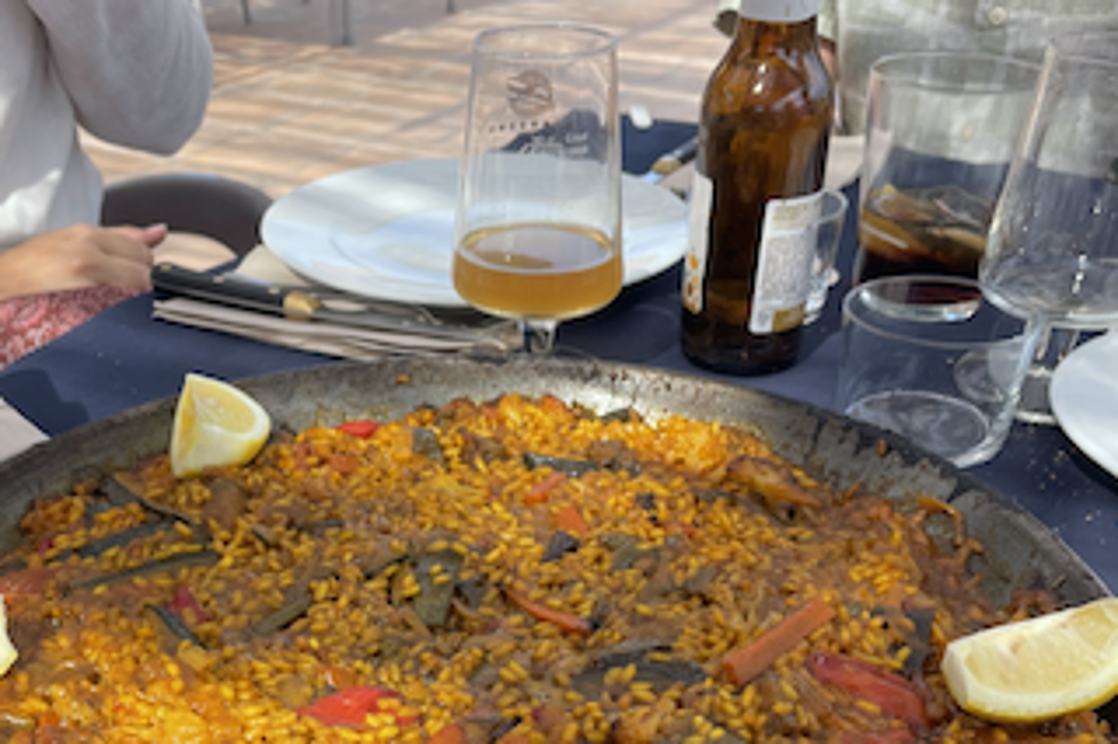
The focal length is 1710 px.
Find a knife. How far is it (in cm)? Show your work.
Position in the image: (309, 302)
Endpoints: (155, 281), (494, 326)
Size in the image = √((494 - 155)² + (326 - 281)²) = 342 px
True size ≈ 17.5 cm
Distance from the camera = focal length × true size / size in the image = 1710 × 17.5 / 342 = 87.5 cm
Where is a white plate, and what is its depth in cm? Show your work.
Position in the image: (420, 232)
Endpoints: (263, 232), (686, 228)
Size in the image = √((686 - 263)² + (232 - 228)²) = 423 px
True size ≈ 23.9 cm
Distance from the camera = focal length × true size / size in the image = 1710 × 23.9 / 423 = 96.6 cm
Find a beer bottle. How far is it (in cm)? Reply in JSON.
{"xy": [759, 144], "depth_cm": 81.3}
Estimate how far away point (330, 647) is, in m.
0.646
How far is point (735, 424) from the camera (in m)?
0.756
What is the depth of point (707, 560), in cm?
69.1
